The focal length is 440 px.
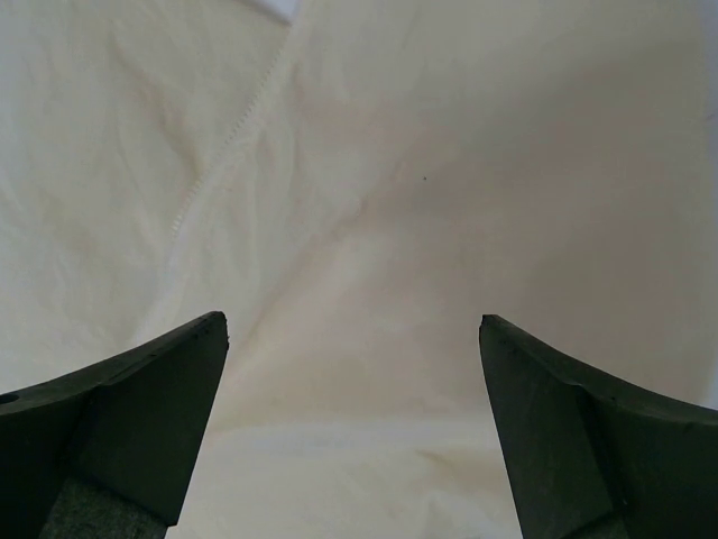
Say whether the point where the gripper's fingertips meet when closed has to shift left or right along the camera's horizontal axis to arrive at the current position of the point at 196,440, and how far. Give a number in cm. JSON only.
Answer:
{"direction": "left", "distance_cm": 4.3}

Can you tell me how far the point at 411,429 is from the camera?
0.284 meters

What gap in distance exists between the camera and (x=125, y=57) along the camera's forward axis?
9.39 inches

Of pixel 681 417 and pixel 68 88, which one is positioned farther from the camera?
pixel 68 88

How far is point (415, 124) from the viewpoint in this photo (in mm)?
219

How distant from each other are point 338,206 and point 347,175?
0.057 feet

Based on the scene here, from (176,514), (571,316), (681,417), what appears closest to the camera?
(681,417)

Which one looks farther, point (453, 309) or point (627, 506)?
point (453, 309)

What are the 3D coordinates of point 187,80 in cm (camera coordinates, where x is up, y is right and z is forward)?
(9.9, -9.7, 23.3)

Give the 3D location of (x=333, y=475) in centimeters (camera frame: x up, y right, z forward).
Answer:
(-14.9, -2.5, 31.2)

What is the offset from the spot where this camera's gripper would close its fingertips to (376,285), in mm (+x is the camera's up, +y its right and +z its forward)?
(8, 10, 104)

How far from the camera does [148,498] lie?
0.320ft

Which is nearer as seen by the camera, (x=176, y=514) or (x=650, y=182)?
(x=176, y=514)

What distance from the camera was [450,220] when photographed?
0.232 meters

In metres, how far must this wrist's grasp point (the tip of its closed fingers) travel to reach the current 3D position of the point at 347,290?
0.108

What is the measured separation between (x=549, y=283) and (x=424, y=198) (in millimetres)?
80

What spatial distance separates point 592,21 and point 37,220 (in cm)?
34.1

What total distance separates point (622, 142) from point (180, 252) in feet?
0.795

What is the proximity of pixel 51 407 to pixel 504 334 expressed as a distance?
0.105 m

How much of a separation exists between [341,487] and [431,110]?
0.261 meters

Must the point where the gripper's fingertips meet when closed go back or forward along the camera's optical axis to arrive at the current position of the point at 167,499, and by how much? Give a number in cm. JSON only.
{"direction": "back", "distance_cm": 4.2}

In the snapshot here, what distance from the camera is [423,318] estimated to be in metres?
0.254

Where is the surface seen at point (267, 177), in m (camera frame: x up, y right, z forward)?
(0.049, -0.056, 0.245)

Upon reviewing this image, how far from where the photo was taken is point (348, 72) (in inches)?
8.57

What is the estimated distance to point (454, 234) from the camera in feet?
0.766

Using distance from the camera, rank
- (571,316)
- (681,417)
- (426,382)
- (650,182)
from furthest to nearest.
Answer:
1. (426,382)
2. (571,316)
3. (650,182)
4. (681,417)

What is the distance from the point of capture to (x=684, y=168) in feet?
0.658
